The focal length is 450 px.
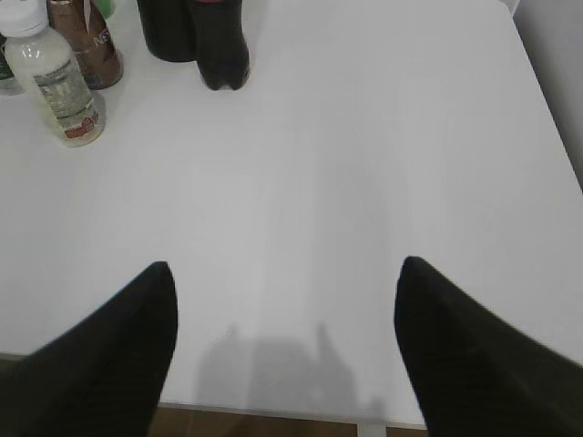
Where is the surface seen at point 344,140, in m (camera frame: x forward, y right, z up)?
(0.464, 0.053, 0.064)

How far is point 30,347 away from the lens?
0.342 metres

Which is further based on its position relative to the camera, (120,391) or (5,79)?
(5,79)

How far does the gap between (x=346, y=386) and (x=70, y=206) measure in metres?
0.291

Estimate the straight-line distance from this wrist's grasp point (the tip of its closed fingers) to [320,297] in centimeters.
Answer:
25.1

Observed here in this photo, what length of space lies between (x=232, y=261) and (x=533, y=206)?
28.1 centimetres

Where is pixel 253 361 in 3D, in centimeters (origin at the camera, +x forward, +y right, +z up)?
(33.6, -3.0, -12.0)

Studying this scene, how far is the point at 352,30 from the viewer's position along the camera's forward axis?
57.5 centimetres

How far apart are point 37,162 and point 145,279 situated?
16.12 inches

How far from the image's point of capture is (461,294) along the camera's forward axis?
9.8 cm

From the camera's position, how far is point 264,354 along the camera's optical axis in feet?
1.113

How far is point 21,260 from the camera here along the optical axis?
38.4 cm

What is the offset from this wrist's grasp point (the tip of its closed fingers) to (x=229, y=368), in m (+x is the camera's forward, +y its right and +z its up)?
(0.212, -0.047, -0.098)

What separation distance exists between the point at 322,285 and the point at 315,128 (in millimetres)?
179

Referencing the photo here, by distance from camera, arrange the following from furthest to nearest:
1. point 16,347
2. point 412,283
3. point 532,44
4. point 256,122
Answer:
point 532,44, point 256,122, point 16,347, point 412,283

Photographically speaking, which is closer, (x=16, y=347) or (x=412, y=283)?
(x=412, y=283)

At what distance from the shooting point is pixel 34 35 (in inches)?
14.38

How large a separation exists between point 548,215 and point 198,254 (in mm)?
319

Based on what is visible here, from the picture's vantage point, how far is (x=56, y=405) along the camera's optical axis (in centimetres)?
6.2

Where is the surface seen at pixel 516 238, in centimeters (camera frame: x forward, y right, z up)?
(39.8, 19.8, -3.2)

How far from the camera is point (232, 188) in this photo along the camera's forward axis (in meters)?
0.428

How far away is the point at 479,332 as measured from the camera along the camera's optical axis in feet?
0.270

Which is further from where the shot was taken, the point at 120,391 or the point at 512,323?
the point at 512,323

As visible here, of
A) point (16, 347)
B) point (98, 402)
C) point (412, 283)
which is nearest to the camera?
point (98, 402)

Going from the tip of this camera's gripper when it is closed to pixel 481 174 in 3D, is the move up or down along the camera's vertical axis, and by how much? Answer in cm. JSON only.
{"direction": "up", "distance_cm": 5.2}

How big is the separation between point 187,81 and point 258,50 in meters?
0.099

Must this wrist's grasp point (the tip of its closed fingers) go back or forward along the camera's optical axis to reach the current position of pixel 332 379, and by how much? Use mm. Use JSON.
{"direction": "forward", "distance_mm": 208}
